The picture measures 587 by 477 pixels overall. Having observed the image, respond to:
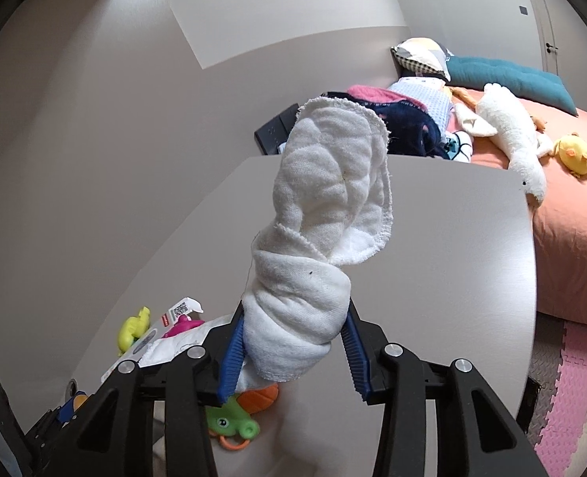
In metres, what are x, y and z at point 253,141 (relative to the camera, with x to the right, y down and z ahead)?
(-0.089, -0.215, 0.505)

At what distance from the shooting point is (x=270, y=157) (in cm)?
46.1

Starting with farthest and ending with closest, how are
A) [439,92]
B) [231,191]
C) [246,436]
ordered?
[439,92]
[231,191]
[246,436]

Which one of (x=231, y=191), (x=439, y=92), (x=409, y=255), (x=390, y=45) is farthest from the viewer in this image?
(x=390, y=45)

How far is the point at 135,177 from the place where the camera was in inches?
12.74

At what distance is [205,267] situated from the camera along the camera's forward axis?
0.977 ft

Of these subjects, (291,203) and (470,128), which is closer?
(291,203)

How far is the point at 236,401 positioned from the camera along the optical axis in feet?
0.463

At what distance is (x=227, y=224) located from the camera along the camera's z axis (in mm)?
347

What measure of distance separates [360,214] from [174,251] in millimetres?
327

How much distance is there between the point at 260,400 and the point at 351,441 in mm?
71

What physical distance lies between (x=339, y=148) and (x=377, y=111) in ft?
1.633

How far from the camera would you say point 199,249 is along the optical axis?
12.93 inches

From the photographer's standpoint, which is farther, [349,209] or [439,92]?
[439,92]

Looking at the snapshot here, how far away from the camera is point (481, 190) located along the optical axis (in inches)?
8.50

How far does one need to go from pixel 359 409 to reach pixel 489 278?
149mm

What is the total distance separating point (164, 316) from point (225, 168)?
1.086ft

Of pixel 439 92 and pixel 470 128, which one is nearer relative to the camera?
pixel 470 128

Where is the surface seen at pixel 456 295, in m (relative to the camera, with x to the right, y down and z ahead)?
(0.131, 0.045, 0.160)

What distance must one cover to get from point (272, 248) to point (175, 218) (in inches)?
14.47

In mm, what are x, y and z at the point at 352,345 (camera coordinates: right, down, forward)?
(23, 42, 87)

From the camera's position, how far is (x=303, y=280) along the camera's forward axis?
0.091m

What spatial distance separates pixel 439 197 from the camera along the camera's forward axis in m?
0.235
